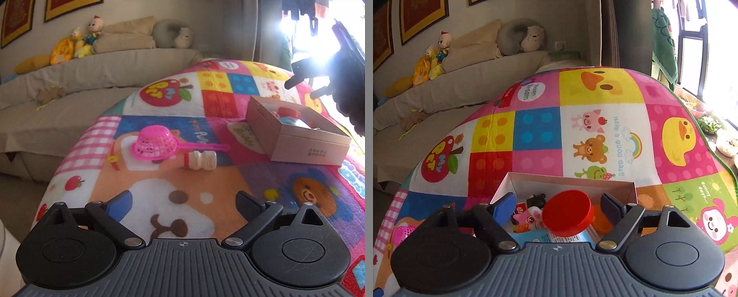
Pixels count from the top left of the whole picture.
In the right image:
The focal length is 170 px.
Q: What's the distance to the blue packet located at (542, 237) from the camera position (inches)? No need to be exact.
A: Around 8 in.
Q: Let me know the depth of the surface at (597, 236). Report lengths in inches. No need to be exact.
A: Maybe 8 in.
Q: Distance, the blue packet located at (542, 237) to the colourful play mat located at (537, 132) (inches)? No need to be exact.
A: roughly 8 in
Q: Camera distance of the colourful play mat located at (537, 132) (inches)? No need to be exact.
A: Roughly 14 in.
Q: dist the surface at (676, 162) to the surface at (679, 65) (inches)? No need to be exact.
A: 116 in or so.
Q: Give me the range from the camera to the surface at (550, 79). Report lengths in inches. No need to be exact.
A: Looks like 17 in.
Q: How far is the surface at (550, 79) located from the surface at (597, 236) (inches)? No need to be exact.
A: About 15 in.
